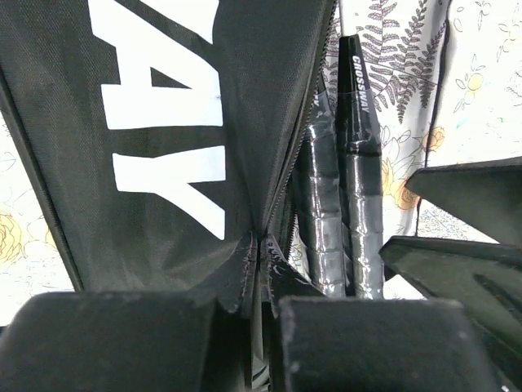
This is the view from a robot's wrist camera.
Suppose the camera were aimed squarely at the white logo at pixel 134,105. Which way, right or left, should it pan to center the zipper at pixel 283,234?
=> right
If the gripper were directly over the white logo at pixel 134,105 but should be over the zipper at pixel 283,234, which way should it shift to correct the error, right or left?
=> right
